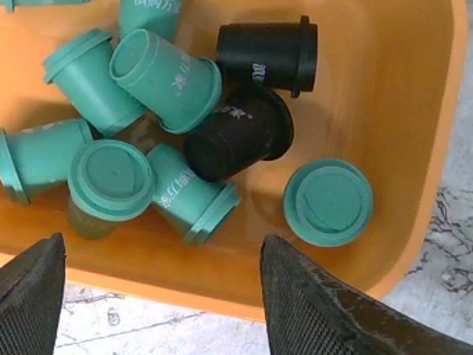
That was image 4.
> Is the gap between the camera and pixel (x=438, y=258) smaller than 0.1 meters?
No.
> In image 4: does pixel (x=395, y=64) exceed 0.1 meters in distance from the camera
Yes.
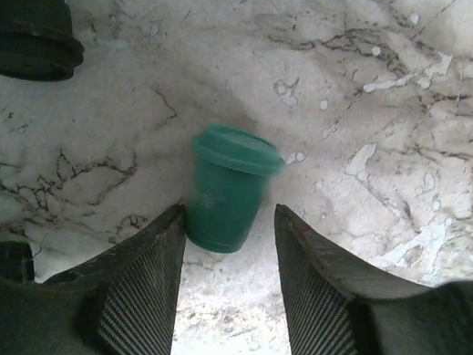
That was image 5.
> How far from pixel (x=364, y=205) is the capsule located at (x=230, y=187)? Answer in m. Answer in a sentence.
The estimated distance from pixel (x=364, y=205) to the capsule located at (x=230, y=187) is 0.074 meters.
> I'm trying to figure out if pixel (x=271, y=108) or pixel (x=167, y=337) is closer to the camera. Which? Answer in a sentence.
From the camera's viewpoint, the closer of pixel (x=271, y=108) and pixel (x=167, y=337) is pixel (x=167, y=337).
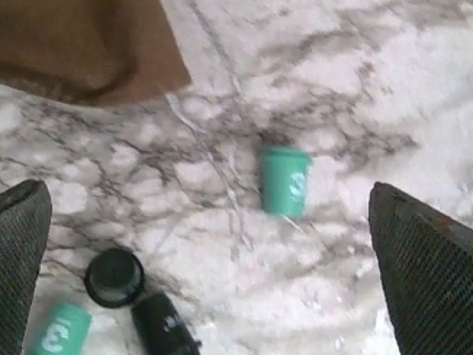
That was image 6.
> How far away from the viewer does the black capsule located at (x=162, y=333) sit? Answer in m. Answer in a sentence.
From where the picture was taken, the black capsule located at (x=162, y=333) is about 0.331 meters away.
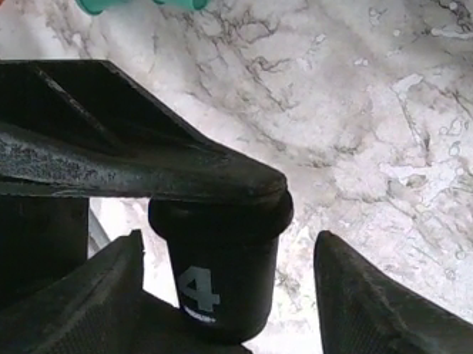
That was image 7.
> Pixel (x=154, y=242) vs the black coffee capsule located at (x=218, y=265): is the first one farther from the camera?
Yes.
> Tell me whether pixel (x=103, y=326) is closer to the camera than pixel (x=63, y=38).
Yes.
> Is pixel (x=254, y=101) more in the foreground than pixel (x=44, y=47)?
Yes.
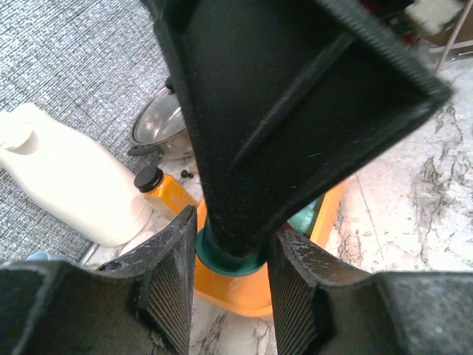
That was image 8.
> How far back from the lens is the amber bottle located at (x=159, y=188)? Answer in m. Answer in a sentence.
In this image, the depth of the amber bottle located at (x=159, y=188) is roughly 0.410 meters.
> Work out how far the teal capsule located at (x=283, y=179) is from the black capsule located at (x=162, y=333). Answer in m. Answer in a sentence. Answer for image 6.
Between the teal capsule located at (x=283, y=179) and the black capsule located at (x=162, y=333), the distance is 0.120 meters.
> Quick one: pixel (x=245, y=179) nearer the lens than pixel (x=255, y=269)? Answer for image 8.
Yes.
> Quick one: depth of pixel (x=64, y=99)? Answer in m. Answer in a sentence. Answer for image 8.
From where the picture was taken, pixel (x=64, y=99) is about 0.542 meters away.
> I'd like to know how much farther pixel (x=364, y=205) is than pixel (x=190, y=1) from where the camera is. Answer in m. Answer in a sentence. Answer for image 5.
From the viewpoint, pixel (x=364, y=205) is farther than pixel (x=190, y=1) by approximately 0.030 meters.
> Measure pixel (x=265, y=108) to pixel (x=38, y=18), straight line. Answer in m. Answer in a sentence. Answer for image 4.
Going straight from pixel (x=265, y=108) to pixel (x=38, y=18) covers 0.118 meters.
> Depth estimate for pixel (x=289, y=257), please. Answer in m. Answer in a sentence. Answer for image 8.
As far as I can tell, pixel (x=289, y=257) is 0.084 meters from the camera.
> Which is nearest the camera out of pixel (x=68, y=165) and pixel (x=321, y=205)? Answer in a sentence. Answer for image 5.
In the depth comparison of pixel (x=68, y=165) and pixel (x=321, y=205), the closer one is pixel (x=68, y=165).
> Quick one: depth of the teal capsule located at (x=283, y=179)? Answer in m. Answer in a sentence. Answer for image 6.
Looking through the camera, the teal capsule located at (x=283, y=179) is about 0.370 meters away.
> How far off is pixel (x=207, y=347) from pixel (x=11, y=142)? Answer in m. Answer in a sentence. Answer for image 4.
Pixel (x=11, y=142) and pixel (x=207, y=347) sit about 0.134 meters from each other.
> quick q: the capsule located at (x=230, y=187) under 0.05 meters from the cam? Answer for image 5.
No.
